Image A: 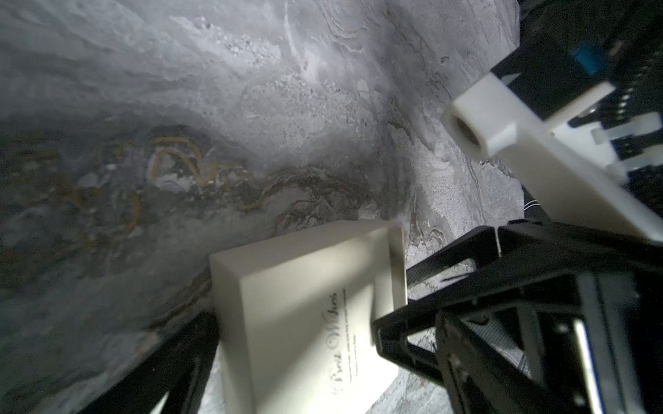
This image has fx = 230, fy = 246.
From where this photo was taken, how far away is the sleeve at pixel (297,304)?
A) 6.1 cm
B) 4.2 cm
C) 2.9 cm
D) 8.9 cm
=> D
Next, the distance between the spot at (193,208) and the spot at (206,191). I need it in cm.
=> 0.8 cm
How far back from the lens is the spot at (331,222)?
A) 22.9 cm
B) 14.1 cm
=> B
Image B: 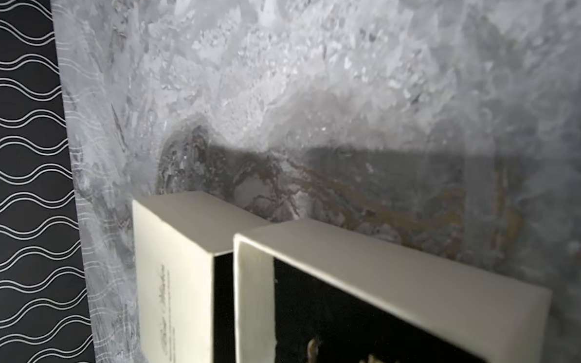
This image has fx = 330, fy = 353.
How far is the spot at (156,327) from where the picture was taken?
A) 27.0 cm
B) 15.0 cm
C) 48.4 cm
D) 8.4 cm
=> B
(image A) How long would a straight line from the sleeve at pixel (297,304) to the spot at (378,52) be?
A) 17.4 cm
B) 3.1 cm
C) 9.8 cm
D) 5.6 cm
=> A
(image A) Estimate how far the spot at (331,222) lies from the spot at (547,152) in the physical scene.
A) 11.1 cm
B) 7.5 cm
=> A
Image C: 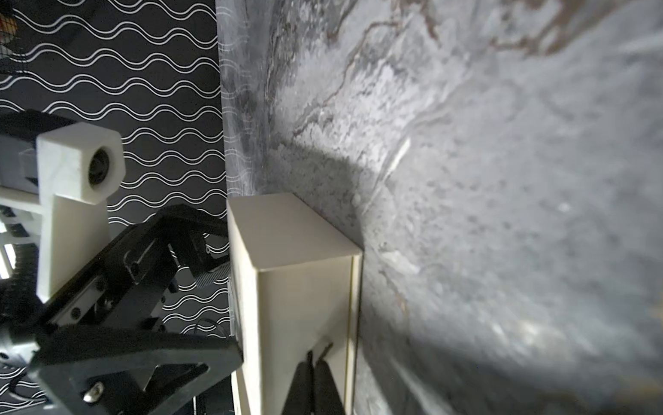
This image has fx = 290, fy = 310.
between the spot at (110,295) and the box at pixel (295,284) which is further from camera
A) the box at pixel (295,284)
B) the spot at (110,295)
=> B
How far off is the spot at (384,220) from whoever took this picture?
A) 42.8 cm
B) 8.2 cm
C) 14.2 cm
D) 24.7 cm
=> B
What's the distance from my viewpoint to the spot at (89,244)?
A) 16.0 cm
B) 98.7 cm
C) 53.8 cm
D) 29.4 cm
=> A
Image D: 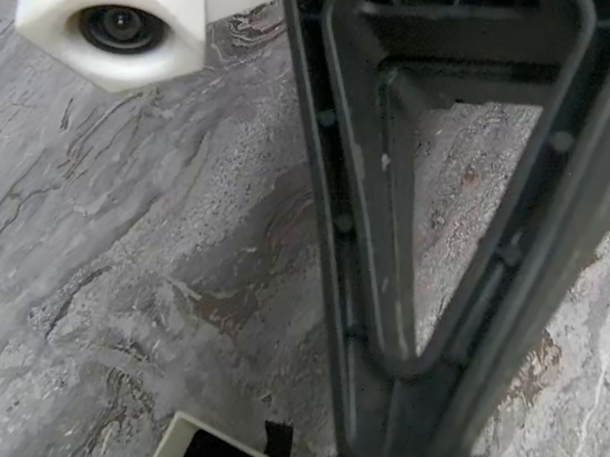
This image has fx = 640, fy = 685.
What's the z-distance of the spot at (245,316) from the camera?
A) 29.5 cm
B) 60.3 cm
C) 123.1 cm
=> A
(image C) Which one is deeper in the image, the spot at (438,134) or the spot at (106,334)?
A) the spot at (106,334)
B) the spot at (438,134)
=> A
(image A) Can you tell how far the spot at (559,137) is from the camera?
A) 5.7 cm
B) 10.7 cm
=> B
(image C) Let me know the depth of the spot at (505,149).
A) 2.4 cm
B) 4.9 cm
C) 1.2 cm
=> B
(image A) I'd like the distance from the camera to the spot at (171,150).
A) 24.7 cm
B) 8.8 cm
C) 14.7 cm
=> B
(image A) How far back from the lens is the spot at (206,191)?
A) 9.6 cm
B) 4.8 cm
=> A
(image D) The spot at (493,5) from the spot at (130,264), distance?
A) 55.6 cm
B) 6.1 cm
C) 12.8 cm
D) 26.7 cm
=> D
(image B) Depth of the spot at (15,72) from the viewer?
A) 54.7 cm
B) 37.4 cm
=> A
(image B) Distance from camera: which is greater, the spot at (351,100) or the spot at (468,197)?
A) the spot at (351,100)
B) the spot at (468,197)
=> A
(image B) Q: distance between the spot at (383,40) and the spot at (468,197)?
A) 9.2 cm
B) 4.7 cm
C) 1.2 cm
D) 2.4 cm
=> B
